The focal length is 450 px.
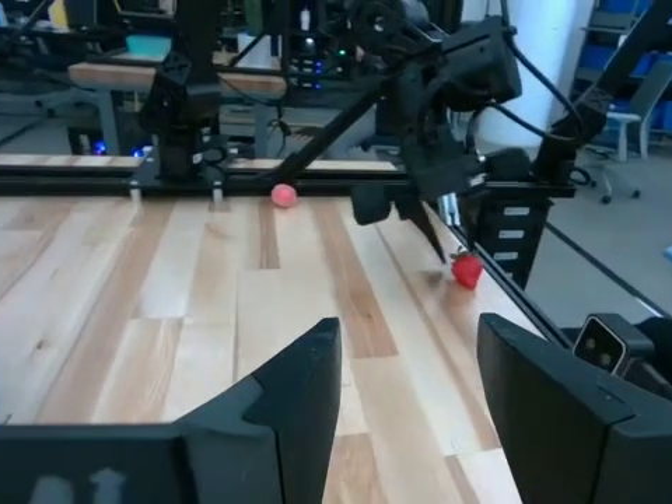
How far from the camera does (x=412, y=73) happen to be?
1.427ft

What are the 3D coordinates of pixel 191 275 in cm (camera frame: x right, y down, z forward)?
(-15.0, 2.4, 48.3)

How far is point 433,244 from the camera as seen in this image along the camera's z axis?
49.8cm

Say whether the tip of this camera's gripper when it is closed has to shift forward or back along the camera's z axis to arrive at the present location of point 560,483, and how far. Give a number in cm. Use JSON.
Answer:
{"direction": "back", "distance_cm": 4.1}

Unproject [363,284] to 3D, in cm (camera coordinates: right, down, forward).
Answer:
(3.0, 3.5, 48.6)

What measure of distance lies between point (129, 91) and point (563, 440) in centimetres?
214.9

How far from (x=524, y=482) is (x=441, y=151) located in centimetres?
39.0

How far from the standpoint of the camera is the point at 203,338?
15.40 inches

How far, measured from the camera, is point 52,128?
12.735ft

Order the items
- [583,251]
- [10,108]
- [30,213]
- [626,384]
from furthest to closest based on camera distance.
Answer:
[10,108], [583,251], [30,213], [626,384]

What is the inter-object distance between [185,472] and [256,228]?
57.0 centimetres

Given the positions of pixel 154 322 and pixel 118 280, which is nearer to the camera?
pixel 154 322

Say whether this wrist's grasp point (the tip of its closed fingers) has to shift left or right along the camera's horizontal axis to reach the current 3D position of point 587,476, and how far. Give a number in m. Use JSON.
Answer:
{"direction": "right", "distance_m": 0.018}

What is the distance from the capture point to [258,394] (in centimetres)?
6.8

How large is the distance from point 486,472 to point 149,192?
56.7 cm

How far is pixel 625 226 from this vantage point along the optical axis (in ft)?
10.69

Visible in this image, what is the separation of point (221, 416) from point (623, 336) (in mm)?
355

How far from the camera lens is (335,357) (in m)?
0.09

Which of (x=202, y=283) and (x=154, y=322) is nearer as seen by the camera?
(x=154, y=322)

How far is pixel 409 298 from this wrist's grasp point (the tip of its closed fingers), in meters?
0.37

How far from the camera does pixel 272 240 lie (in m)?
0.57

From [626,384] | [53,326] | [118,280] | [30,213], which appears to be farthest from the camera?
[30,213]

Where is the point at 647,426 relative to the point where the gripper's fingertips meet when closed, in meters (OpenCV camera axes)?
(0.022, 0.002, -0.055)

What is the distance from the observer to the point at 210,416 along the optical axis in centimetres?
6.2

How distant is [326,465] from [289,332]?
32.2cm

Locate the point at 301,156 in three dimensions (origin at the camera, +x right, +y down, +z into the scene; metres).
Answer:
(-0.052, -0.147, 0.701)

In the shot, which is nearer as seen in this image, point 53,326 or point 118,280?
point 53,326
